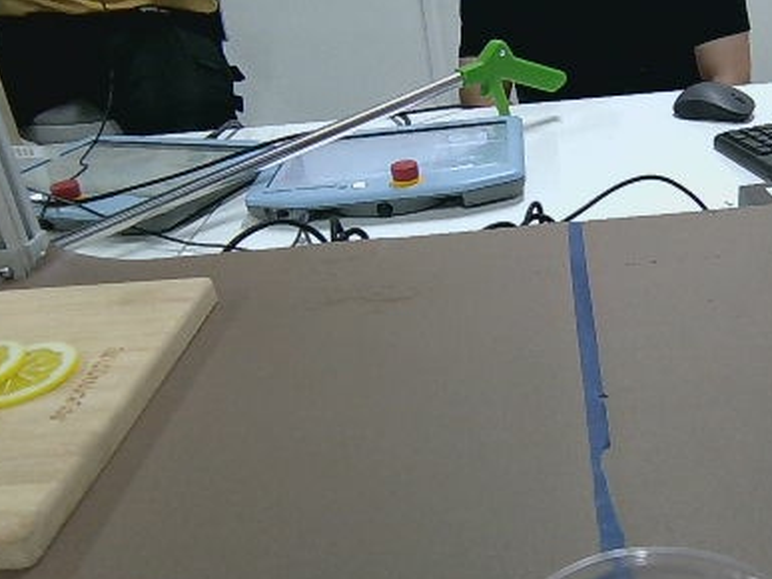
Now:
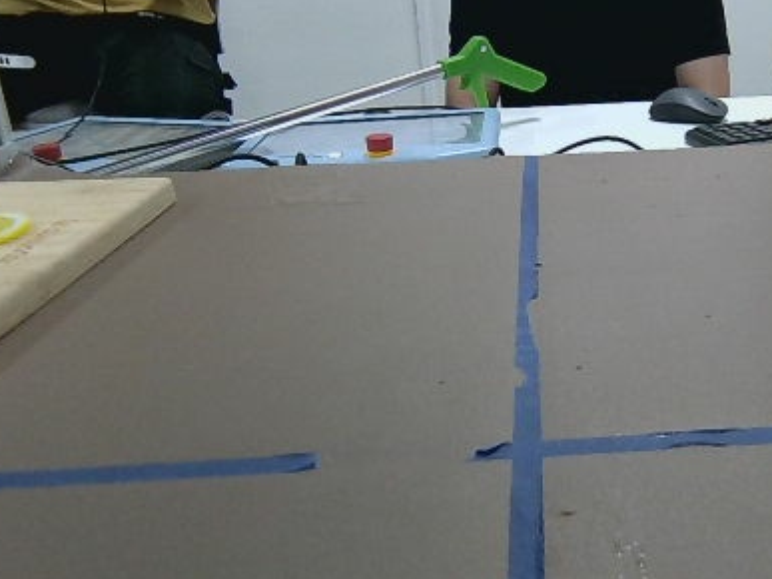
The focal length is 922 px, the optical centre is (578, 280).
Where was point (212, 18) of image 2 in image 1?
[214, 5]
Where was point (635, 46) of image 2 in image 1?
[653, 27]
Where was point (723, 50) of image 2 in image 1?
[743, 28]
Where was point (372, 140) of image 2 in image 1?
[397, 169]
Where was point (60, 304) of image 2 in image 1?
[122, 464]
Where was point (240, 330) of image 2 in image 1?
[311, 502]
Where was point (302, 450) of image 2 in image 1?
out of view
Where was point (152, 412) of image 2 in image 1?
out of view
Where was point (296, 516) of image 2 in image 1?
out of view
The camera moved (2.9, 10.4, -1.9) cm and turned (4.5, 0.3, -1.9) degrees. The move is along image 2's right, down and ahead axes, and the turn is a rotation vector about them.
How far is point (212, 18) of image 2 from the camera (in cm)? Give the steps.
Same point in image 1: (214, 5)
Lens distortion: small
Corrected for the turn = (214, 5) rotated by (-4.5, -0.3, 1.9) degrees = (224, 70)
Shift in y = 70 - 18 = 52 px
Pixels from centre = 70 - 280 = -210 px
Depth = (focal length · move down - pixels from centre · move ahead) / shift = (922 · 10.4 - (-210) · (-1.9)) / 52 = (9588.8 - 399) / 52 = 9189.8 / 52 = 176.7 cm
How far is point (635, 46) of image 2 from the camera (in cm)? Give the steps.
Same point in image 1: (653, 27)
Lens distortion: small
Corrected for the turn = (653, 27) rotated by (-4.5, -0.3, 1.9) degrees = (654, 106)
Shift in y = 106 - 46 = 60 px
Pixels from centre = 106 - 280 = -174 px
Depth = (focal length · move down - pixels from centre · move ahead) / shift = (922 · 10.4 - (-174) · (-1.9)) / 60 = (9588.8 - 330.6) / 60 = 9258.2 / 60 = 154.3 cm
